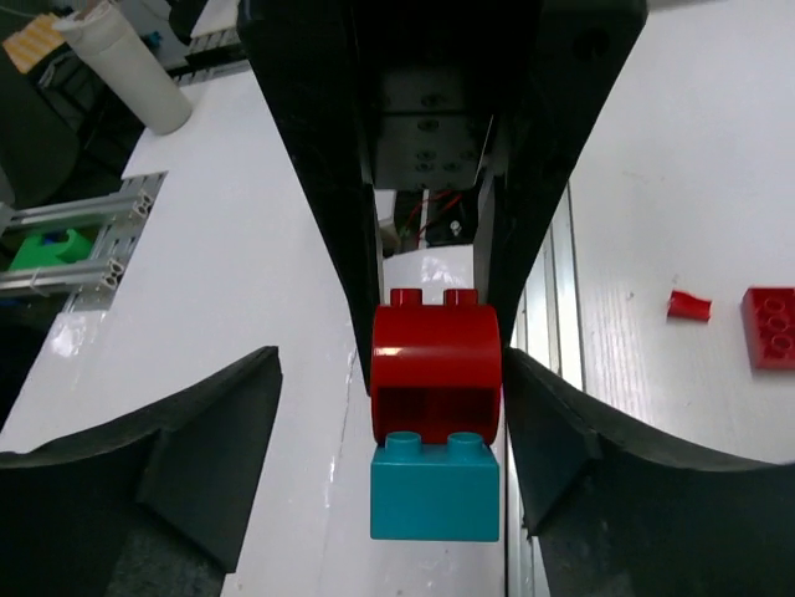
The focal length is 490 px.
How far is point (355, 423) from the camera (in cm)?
45.4
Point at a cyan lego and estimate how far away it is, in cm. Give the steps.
Pixel: (431, 491)
Opposite edges: (372, 485), (500, 487)
Size in the image = √((500 − 372)² + (487 − 485)²) = 128 px
Actual size ≈ 3.1 cm
Distance = focal length × actual size ÷ size in the image = 490 × 3.1 ÷ 128 = 11.9 cm
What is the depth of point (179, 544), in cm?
8.5
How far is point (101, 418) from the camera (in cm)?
54.5
